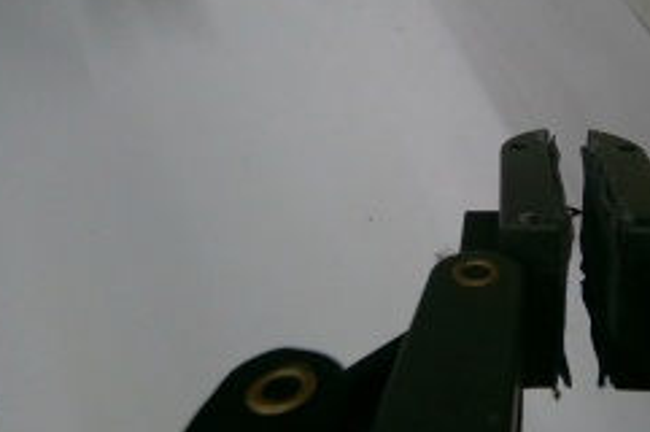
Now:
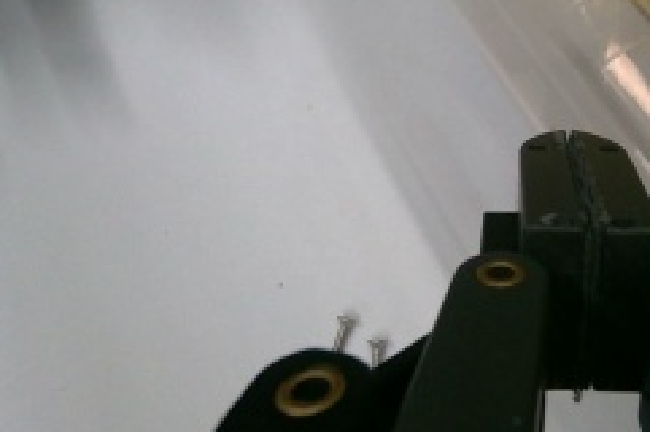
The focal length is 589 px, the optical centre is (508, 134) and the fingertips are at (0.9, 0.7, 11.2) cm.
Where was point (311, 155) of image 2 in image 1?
[402, 79]
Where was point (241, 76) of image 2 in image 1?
out of view
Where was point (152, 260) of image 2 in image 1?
[231, 189]
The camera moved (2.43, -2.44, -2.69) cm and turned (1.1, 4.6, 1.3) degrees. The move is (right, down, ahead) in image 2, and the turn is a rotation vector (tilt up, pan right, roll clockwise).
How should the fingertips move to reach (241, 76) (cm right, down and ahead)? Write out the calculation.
Same point in image 1: out of view, so can't triangulate
Depth ≈ 25.4 cm
Right of the camera = (x − centre x) × depth / focal length = (241 − 508) × 25.4 / 589 = -11.5 cm
Down from the camera = (y − centre y) × depth / focal length = (76 − 134) × 25.4 / 589 = -2.5 cm
Offset = (right, down, depth) − fingertips = (-11.5, -2.5, 25.4) − (0.9, 0.7, 11.2) = (-12.4, -3.2, 14.2) cm
If I closed now, would that point be between the fingertips? no
